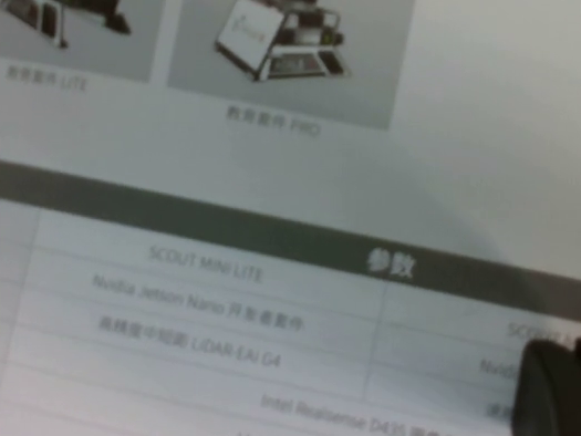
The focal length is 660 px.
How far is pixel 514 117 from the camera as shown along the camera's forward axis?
108 mm

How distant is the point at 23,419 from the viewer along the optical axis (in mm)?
114

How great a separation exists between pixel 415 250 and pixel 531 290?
0.019 metres

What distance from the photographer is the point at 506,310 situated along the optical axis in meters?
0.107

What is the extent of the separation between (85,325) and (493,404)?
0.224 ft

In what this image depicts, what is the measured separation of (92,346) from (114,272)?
0.52 inches

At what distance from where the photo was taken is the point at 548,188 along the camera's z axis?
107 millimetres

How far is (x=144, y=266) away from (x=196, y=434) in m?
0.029

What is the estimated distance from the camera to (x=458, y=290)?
108mm

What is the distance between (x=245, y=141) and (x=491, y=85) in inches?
1.62

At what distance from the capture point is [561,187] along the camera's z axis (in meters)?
0.107

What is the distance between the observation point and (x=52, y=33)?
0.113 m

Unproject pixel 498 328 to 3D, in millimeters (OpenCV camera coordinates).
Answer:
(33, 18, 107)

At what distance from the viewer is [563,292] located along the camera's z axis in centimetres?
10.6

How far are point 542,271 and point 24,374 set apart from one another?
8.8 cm

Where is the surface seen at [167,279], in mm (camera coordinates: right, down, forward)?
(-21, 10, 112)

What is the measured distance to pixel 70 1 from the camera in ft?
0.371

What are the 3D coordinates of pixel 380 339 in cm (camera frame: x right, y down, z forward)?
(1.5, 2.0, 10.9)
